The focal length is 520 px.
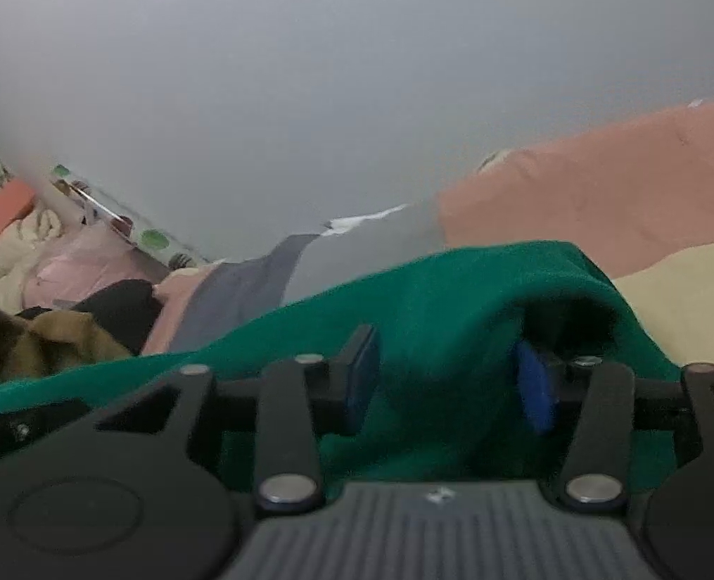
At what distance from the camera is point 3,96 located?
1552 millimetres

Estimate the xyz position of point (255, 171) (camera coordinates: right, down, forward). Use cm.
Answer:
(-32.4, -35.9, 157.8)

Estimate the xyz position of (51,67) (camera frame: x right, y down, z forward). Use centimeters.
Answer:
(-109.0, -69.9, 145.4)

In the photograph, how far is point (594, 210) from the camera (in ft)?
1.07

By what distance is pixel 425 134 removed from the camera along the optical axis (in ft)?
4.63

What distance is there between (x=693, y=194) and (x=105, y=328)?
0.57m

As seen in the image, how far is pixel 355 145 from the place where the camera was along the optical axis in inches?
57.87

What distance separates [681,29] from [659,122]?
3.685ft

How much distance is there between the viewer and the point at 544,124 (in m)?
1.33

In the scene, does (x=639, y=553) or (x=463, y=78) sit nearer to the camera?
(x=639, y=553)

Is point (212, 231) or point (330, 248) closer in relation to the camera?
point (330, 248)

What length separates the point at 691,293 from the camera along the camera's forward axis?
0.25 m

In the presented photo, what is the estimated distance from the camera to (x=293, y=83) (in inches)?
54.21

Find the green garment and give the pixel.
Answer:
(435, 291)

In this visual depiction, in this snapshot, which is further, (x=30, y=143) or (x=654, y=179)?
(x=30, y=143)

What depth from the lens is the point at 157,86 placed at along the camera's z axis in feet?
4.75

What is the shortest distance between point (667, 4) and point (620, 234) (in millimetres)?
1192

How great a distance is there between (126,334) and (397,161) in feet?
3.59
